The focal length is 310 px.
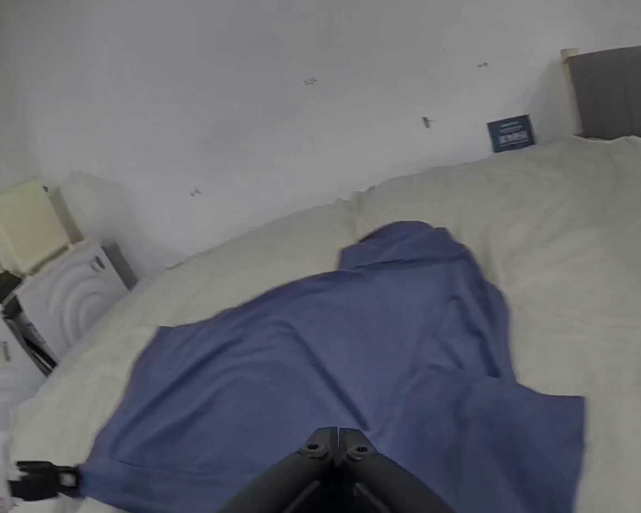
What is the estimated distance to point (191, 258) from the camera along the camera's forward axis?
1250mm

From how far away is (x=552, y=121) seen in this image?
35.29 inches

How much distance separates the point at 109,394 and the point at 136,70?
131.1 cm

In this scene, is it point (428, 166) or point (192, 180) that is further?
point (192, 180)

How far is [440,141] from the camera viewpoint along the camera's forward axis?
3.405 ft

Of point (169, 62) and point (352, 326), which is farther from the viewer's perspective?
point (169, 62)

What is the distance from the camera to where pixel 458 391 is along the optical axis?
0.800ft

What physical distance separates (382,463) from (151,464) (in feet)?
1.222

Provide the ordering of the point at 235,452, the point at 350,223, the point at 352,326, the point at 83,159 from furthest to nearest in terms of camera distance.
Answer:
the point at 83,159 > the point at 350,223 > the point at 352,326 > the point at 235,452

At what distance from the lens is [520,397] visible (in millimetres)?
211

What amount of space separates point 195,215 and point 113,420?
1.078 m

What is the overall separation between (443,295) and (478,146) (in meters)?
0.903

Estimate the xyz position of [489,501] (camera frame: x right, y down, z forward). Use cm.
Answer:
(11.8, 16.8, 15.0)

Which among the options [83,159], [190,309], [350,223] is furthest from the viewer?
[83,159]

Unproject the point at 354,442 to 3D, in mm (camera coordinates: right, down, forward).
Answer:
(11, 60, 89)

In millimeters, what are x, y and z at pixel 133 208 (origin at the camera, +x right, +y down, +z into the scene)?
(-933, -259, 1389)

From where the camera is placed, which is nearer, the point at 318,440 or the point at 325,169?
the point at 318,440

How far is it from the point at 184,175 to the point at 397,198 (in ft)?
3.076

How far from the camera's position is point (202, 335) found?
1.732 ft

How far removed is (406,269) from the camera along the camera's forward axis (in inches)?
17.07

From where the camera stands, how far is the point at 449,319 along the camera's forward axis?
324mm

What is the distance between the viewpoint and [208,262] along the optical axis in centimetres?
104.3

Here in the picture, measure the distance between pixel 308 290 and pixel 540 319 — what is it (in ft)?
1.122
